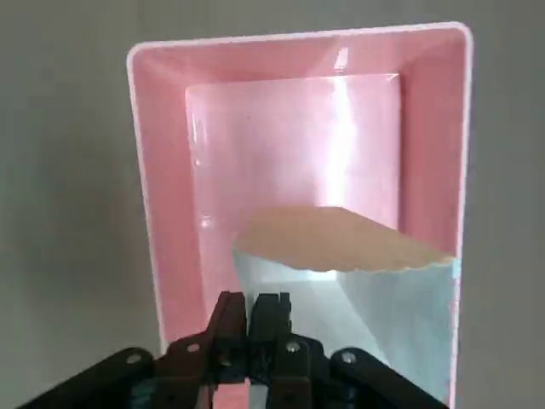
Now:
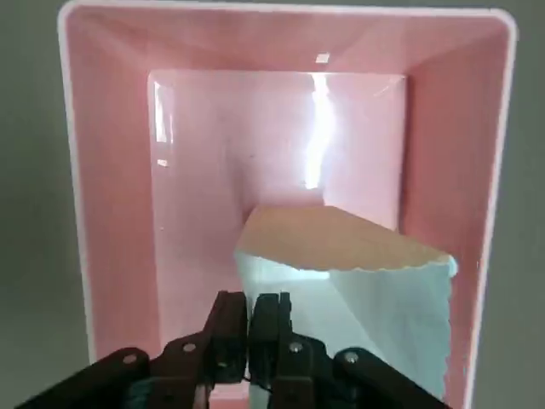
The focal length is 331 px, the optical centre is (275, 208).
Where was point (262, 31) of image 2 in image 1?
[274, 52]
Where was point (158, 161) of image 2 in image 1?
[197, 161]
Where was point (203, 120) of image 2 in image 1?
[230, 125]
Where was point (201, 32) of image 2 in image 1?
[227, 58]
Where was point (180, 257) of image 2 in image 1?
[218, 239]
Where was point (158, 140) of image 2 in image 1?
[195, 143]
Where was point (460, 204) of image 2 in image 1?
[445, 178]
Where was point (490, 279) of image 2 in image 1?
[488, 245]
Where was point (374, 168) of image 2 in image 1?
[376, 154]
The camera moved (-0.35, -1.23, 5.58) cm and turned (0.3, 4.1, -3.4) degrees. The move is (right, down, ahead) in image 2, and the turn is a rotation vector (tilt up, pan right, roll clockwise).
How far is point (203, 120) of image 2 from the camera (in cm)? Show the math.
Same point in image 1: (230, 125)
Lens distortion: small
With the camera's turn undone = (230, 125) rotated by (-0.3, -4.1, 3.4) degrees = (211, 123)
Shift in x = 211 - 203 = 8 px, too small to triangulate
Depth by eye ≈ 27.1 cm
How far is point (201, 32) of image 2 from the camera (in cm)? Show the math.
Same point in image 1: (227, 58)
Lens distortion: small
With the camera's turn undone = (227, 58) rotated by (-0.3, -4.1, 3.4) degrees = (212, 55)
Shift in y = 55 - 32 = 23 px
Pixels from centre = 55 - 208 = -153 px
Depth = (focal length * move down - pixels from centre * move ahead) / shift = (331 * (-1.23) - (-153) * 5.58) / 23 = (-407.13 - (-853.74)) / 23 = 446.61 / 23 = 19.4 cm
